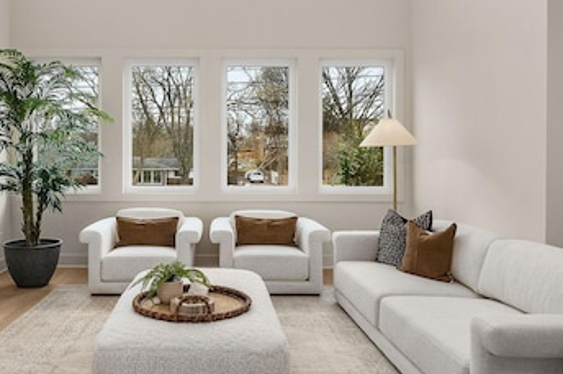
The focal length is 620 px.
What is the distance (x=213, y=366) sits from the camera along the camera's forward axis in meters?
2.87

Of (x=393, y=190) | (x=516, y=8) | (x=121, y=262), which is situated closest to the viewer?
(x=516, y=8)

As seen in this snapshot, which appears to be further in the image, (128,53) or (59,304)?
(128,53)

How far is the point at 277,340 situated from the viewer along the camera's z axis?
2984 mm

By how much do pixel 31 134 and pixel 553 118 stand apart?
411 cm

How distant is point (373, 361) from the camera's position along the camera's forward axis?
12.5 feet

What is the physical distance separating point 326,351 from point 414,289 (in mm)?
701

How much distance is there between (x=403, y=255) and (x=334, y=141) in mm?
2297

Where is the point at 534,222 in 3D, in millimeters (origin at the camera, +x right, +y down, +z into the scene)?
(1610, 222, 4267)

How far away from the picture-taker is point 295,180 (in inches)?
267

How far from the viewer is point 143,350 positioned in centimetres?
283

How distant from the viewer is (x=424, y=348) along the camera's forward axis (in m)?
3.15

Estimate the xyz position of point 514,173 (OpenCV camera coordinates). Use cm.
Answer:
(158, -10, 449)

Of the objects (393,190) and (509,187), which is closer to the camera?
(509,187)

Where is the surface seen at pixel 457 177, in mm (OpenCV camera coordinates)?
(1487, -95, 5555)

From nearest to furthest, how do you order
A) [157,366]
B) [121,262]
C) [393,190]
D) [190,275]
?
[157,366] < [190,275] < [121,262] < [393,190]

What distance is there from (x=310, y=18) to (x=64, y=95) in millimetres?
2733

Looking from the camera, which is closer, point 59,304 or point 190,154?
point 59,304

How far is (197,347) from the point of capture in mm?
2882

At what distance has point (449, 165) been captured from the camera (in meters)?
5.73

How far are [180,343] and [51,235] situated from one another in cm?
400

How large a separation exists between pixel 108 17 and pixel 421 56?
329 cm

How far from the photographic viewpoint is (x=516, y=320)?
2.59 meters
